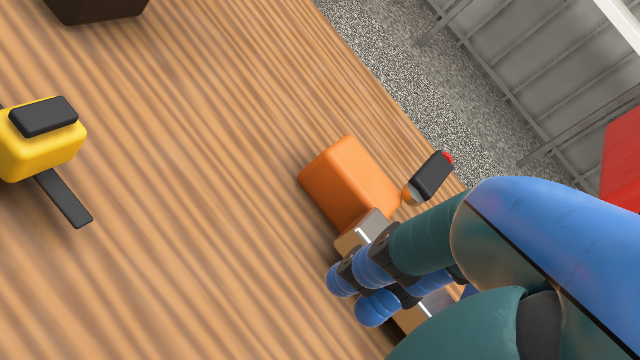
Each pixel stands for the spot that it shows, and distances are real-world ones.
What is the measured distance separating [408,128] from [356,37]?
192.5 cm

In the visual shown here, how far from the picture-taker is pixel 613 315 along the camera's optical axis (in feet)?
0.22

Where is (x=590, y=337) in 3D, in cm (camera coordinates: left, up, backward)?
(-3.4, -2.0, -6.7)

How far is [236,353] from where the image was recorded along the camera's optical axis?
382 millimetres

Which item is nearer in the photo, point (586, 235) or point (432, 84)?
point (586, 235)

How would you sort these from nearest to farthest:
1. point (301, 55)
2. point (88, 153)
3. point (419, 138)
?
point (88, 153), point (301, 55), point (419, 138)

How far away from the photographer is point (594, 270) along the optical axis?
0.247 ft

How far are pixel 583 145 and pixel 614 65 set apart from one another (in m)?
0.53

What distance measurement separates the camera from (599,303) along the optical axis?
0.229 ft

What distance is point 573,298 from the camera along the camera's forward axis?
0.246ft

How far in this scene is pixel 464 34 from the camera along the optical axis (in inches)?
137.85

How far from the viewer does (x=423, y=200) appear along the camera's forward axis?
0.53 meters

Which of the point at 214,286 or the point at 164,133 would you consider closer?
the point at 214,286

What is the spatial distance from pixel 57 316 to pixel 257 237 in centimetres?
17.5

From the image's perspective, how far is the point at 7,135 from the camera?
0.981ft

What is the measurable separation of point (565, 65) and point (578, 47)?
0.414 feet

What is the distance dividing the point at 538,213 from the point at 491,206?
0.02m

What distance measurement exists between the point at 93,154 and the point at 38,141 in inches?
3.42

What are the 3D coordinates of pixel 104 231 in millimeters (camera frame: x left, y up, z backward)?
(149, -36, -367)

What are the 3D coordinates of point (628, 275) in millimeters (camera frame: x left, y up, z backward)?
(-41, -13, -70)

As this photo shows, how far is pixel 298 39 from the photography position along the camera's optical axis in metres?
0.69

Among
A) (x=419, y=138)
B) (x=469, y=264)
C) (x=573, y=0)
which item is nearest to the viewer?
(x=469, y=264)

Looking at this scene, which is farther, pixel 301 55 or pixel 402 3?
pixel 402 3
